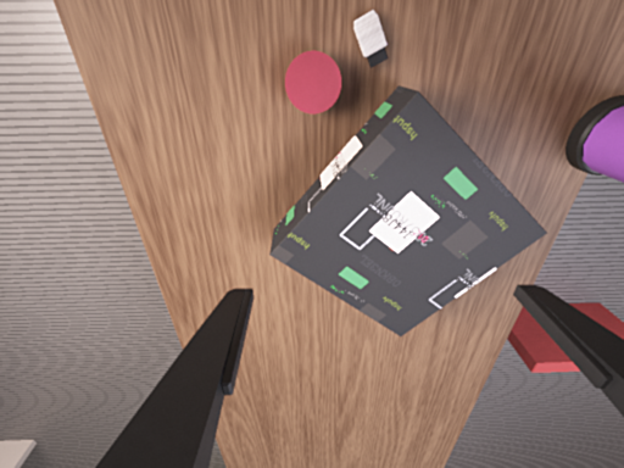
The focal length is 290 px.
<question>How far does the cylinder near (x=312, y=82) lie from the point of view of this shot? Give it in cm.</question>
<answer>29.9 cm</answer>
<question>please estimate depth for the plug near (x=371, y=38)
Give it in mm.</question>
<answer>293 mm</answer>
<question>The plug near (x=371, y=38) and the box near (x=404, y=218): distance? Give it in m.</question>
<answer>0.189 m</answer>
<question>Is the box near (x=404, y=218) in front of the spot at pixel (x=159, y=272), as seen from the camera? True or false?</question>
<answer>true</answer>
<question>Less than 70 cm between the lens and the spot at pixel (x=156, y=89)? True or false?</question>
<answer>true</answer>
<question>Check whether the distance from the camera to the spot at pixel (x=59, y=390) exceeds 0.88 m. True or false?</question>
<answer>true</answer>
